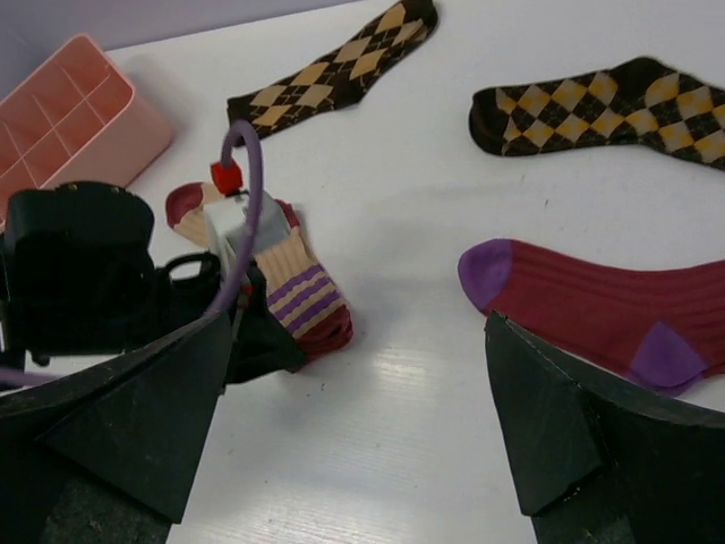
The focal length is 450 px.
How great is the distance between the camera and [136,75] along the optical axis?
0.71 metres

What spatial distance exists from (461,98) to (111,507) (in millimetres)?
496

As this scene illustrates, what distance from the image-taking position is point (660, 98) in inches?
16.06

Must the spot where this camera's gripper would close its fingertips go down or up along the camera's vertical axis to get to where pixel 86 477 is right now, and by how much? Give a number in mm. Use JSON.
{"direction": "down", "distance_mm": 18}

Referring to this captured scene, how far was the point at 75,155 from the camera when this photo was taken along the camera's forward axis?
0.54 metres

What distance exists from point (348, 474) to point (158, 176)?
464 mm

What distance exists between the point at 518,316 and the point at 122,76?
558 millimetres

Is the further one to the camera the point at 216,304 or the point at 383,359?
the point at 383,359

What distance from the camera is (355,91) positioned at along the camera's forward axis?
53.8 cm

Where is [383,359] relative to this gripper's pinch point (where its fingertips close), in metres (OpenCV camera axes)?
(0.016, 0.065, 0.262)

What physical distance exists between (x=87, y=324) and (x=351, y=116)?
14.62 inches

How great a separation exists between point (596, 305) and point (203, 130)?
0.53 metres

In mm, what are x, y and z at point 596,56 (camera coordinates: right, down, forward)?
(234, -223, 459)

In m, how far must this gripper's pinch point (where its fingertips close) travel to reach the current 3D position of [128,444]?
0.08

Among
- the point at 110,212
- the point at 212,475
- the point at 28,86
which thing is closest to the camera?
the point at 110,212

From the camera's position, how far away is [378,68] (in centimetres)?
54.0

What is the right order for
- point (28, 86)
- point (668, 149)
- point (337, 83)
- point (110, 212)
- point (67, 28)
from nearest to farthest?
point (110, 212) → point (668, 149) → point (337, 83) → point (28, 86) → point (67, 28)

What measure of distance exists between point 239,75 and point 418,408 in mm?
518

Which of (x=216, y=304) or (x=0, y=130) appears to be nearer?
(x=216, y=304)

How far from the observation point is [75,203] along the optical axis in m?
0.24

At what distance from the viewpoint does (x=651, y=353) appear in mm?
335

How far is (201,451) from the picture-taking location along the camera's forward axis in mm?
126

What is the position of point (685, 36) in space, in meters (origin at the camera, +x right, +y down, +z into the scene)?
(0.310, -0.230, 0.434)

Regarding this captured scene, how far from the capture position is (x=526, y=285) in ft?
1.25

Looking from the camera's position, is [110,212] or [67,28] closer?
[110,212]

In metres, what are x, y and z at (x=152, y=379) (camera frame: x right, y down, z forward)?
(-0.049, 0.024, 0.098)

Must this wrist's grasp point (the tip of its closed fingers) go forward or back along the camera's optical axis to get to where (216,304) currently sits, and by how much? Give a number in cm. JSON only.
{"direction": "forward", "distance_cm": 16.4}
